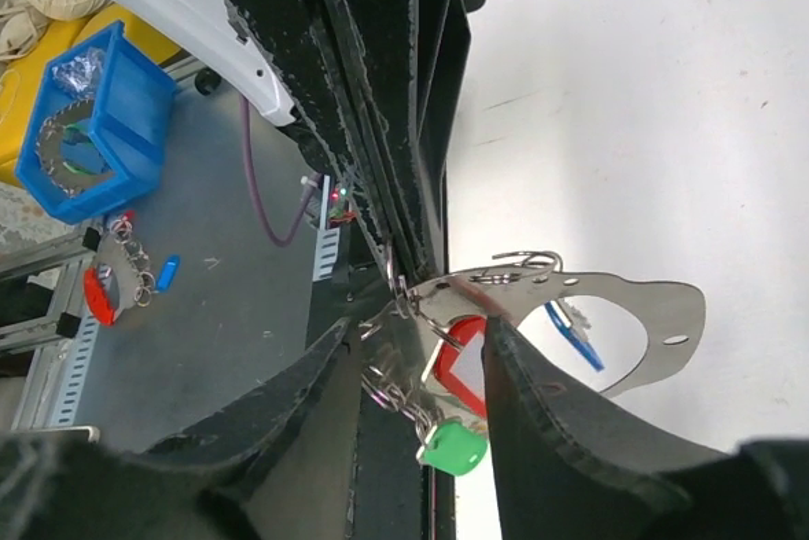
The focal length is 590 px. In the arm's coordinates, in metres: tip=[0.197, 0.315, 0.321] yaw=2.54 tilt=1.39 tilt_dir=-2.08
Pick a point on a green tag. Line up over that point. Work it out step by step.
Green tag: pixel (452, 452)
Where the gripper would land: (453, 352)
Error right in the picture ≈ -0.016 m
Error up in the picture ≈ -0.022 m
Picture right, in the arm's axes = (cos(yaw), sin(yaw)) = (cos(2.54), sin(2.54)) = (-0.824, 0.566)
Picture up, in the arm's axes = (-sin(yaw), cos(yaw)) = (-0.566, -0.824)
Move = error right * picture right + error up * picture up = -0.016 * (-0.824, 0.566) + (-0.022) * (-0.566, -0.824) = (0.026, 0.009) m
Goal = tip + move = (0.197, 0.315) + (0.026, 0.009) = (0.223, 0.324) m
Distance to move = sqrt(0.026^2 + 0.009^2) = 0.028 m
Lined up before the move (within 0.02 m)? 0.028 >= 0.02, so no
